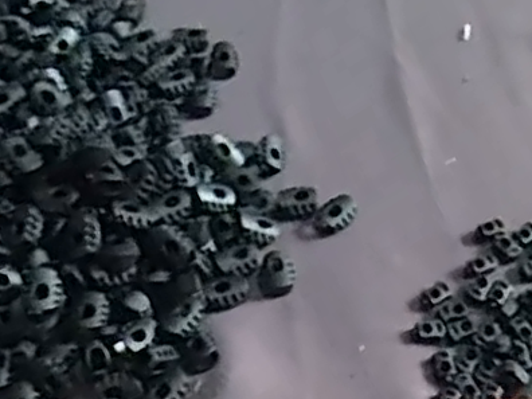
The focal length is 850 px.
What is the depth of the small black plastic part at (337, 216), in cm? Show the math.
Endpoints: (314, 230), (355, 202)
Actual size ≈ 2.6 cm
Size in the image = sqrt((355 - 314)^2 + (230 - 202)^2) = 50 px
Depth = focal length * actual size / size in the image = 850 * 2.6 / 50 = 44.2 cm
